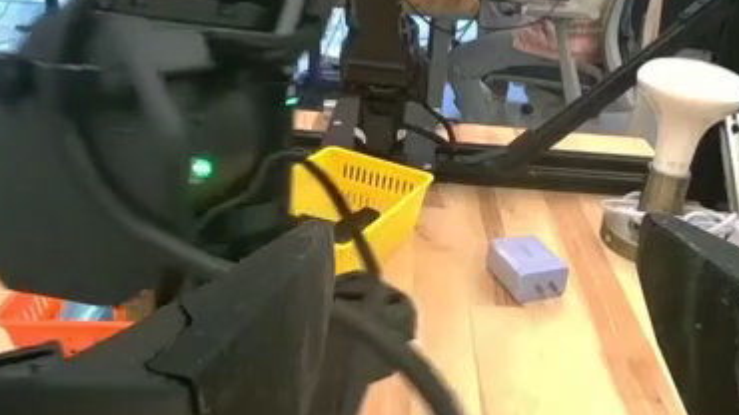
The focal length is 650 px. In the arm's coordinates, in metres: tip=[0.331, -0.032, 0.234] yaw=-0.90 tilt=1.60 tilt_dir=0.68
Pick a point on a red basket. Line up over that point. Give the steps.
Red basket: pixel (24, 314)
Going straight down, the gripper lands: below the image
Offset right in the image ≈ -0.239 m
Offset up in the image ≈ 0.229 m
Image right, in the arm's axes = (cos(yaw), sin(yaw)) = (cos(-0.90), sin(-0.90)) = (0.622, -0.783)
Image up, in the arm's axes = (-sin(yaw), cos(yaw)) = (0.783, 0.622)
Move = offset right × image right + offset up × image up = -0.239 × (0.622, -0.783) + 0.229 × (0.783, 0.622) = (0.031, 0.330) m
New position = tip + move = (0.331, -0.032) + (0.031, 0.330) = (0.362, 0.298) m
Distance to move = √(0.031² + 0.330²) = 0.331 m
Lined up before the move (within 0.02 m)? 0.331 ≥ 0.02, so no
